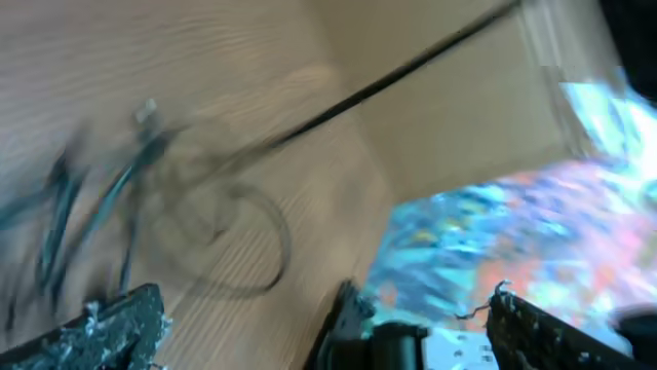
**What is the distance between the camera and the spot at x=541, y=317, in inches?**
The spot at x=541, y=317 sits about 2.9in away.

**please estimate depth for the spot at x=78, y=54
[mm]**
320mm.

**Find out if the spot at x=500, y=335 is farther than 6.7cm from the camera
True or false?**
True

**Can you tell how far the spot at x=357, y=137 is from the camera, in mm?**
It's roughly 845mm from the lens.

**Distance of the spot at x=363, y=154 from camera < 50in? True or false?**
True

